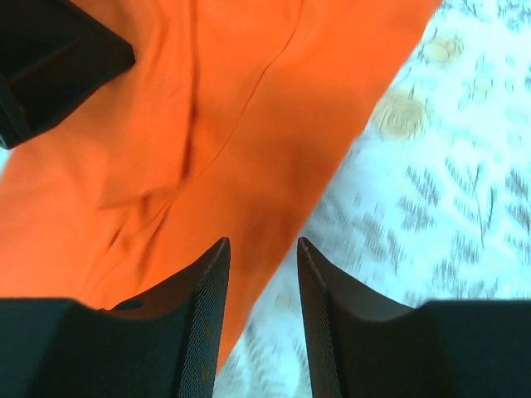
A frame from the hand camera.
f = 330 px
sideways offset the orange cloth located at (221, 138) vs gripper
Use metres. A rough figure will do. Reply in plain English. -> The arm's lateral step to align the jaws with the orange cloth is 0.02 metres left.
Robot, how far forward along the gripper's pointing direction is the orange cloth from your fingertips? Use metres. A rough figure will do. Reply in plain English. -> Measured along the approach axis, the fingertips are short of the orange cloth by 0.06 metres.
